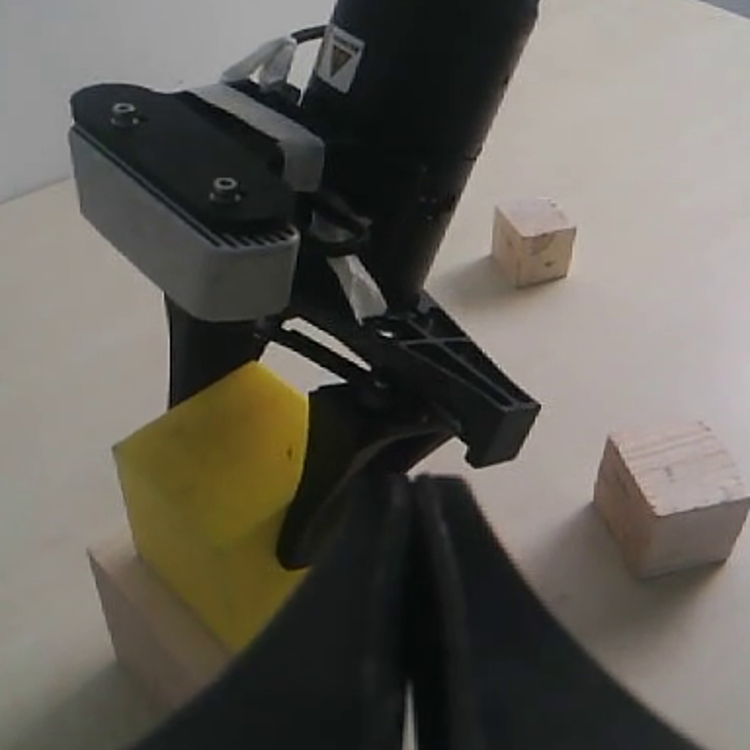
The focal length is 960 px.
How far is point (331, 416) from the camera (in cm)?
28.9
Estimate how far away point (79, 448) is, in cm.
50.4
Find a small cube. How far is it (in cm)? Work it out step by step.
Location: (672, 499)
Edge pixels: (599, 512), (741, 481)
Size in pixels = √((741 − 599)² + (512 − 481)²) = 145 px
Real size ≈ 7.0 cm
Depth = focal length × real size / size in pixels = 960 × 7.0 / 145 = 46.3 cm
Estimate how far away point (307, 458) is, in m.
0.30
